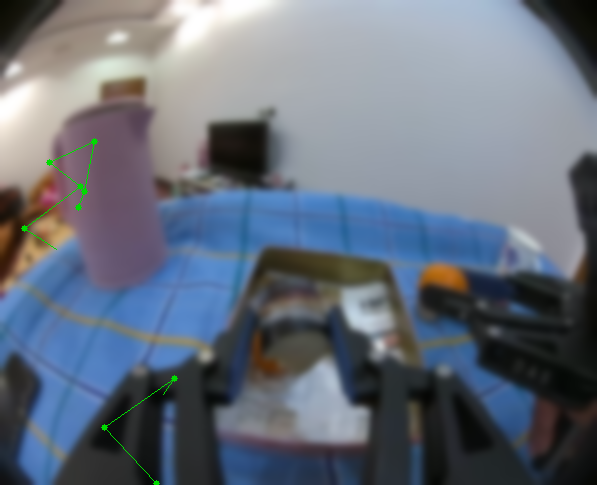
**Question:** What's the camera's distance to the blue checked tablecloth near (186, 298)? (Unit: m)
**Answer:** 0.232

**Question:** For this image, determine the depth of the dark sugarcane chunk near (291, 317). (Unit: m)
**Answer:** 0.105

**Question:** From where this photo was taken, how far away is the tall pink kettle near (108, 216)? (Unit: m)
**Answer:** 0.194

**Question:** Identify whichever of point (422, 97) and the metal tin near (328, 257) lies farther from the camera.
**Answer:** point (422, 97)

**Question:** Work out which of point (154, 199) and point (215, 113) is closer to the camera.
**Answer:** point (154, 199)

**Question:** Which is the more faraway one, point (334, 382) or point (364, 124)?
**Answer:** point (364, 124)

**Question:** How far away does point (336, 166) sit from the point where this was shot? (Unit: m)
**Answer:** 1.441

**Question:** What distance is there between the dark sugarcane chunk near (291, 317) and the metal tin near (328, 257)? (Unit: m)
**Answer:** 0.160

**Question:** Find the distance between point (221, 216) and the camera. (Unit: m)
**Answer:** 0.344

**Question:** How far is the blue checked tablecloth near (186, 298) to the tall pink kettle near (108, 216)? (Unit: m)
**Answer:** 0.134

